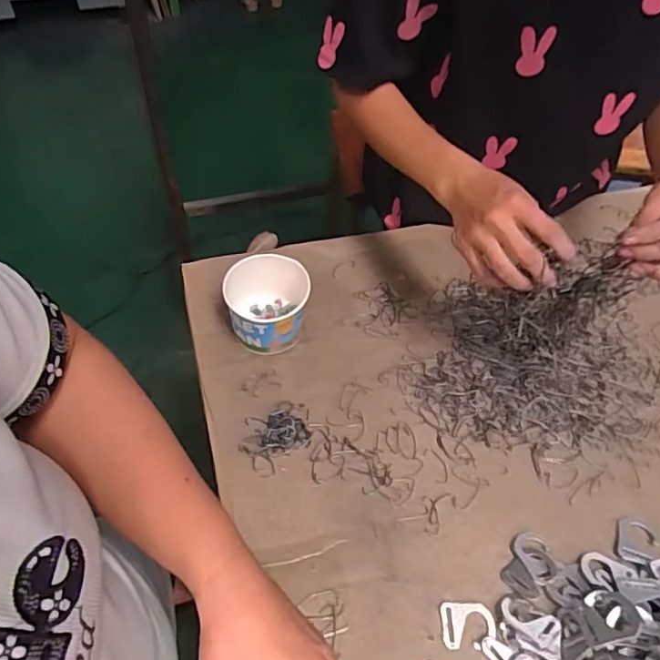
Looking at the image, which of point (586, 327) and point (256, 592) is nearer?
point (256, 592)

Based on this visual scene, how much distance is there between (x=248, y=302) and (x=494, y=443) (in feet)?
1.02

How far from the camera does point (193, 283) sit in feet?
2.22

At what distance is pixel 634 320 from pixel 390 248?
0.993ft

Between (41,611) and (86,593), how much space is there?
0.03m

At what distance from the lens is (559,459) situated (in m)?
0.57

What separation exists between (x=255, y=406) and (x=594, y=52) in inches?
20.94

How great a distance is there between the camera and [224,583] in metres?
0.30

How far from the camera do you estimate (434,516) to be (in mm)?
528

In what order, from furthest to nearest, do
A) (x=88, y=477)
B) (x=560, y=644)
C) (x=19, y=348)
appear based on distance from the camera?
(x=560, y=644) → (x=88, y=477) → (x=19, y=348)

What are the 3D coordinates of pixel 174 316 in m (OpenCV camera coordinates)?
(-0.501, -0.045, 1.755)

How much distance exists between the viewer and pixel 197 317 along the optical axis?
0.66 meters

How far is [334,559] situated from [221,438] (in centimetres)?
15.9

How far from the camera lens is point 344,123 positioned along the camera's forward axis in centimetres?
129.1

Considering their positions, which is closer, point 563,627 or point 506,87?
point 563,627

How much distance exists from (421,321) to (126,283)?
134.2cm

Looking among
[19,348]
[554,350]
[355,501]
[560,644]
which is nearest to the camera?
[19,348]

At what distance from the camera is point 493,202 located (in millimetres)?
483

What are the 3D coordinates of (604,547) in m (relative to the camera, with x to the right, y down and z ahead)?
(0.247, 0.196, 0.520)

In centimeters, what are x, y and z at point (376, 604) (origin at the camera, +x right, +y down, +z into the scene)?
(3.8, 23.2, 47.9)

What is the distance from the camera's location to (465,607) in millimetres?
482

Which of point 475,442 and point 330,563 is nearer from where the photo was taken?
point 330,563

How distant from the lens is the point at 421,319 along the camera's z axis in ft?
2.21
